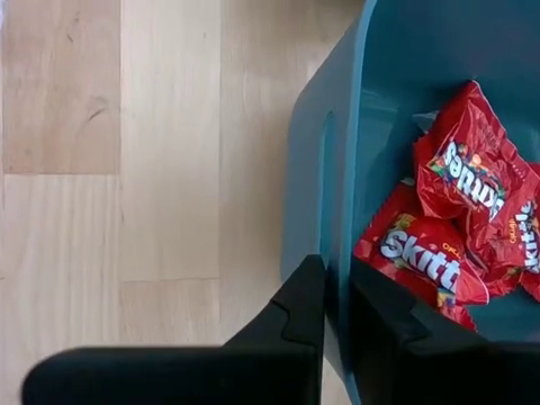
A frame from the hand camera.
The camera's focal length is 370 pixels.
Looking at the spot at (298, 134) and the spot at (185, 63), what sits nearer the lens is the spot at (298, 134).
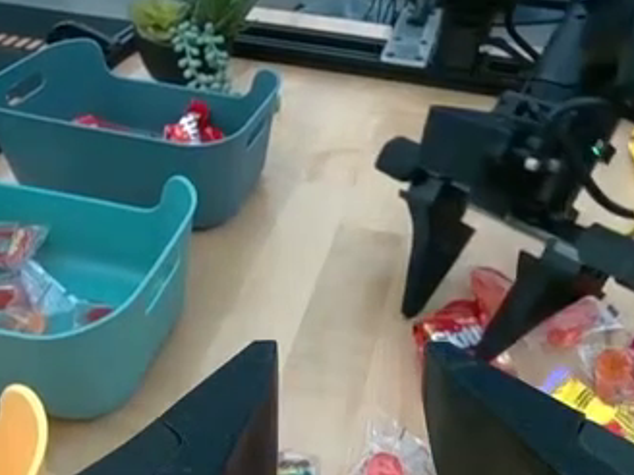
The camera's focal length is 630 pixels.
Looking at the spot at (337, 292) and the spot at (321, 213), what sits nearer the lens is the spot at (337, 292).
